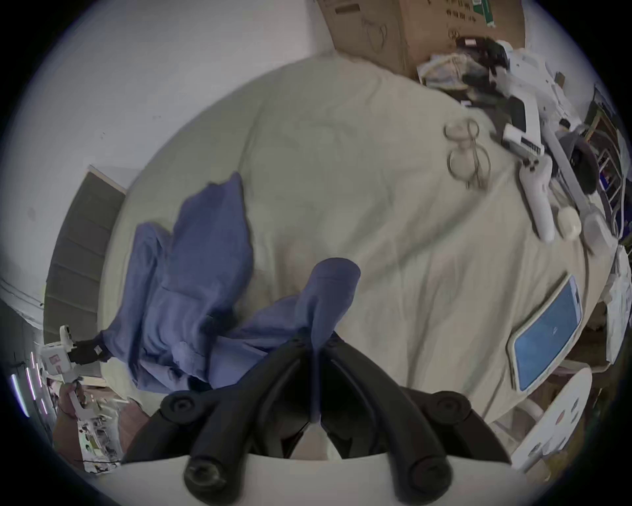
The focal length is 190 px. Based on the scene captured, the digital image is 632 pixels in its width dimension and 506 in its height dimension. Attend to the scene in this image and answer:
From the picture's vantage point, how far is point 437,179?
0.589 ft

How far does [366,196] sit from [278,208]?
0.11 m

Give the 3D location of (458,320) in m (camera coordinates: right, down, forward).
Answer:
(0.128, 0.060, 0.129)

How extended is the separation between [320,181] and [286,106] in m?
0.27

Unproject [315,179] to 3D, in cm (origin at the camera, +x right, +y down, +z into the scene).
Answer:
(0.0, -9.6, 22.9)

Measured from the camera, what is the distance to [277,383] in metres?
0.06

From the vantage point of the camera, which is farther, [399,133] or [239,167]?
[239,167]

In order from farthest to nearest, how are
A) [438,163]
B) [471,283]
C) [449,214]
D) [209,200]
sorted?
[209,200], [438,163], [449,214], [471,283]

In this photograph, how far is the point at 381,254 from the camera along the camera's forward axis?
0.568 feet

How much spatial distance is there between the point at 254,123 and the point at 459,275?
0.47 metres

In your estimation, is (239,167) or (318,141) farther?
(239,167)

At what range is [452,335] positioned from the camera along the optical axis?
0.13m

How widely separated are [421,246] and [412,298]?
0.168ft

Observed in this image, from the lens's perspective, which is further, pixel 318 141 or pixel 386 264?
pixel 318 141

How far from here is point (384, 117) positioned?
9.36 inches

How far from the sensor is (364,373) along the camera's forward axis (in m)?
0.06

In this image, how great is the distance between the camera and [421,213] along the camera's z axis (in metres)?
0.17

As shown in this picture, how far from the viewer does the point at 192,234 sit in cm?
27.0

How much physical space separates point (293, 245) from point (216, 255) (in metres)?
0.12

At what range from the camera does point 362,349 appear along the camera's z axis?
0.486 ft

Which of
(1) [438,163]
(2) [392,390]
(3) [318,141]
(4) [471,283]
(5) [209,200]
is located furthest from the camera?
(5) [209,200]

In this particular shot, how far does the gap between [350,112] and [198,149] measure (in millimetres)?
422

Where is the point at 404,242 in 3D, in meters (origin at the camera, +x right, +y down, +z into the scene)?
(0.087, -0.010, 0.170)
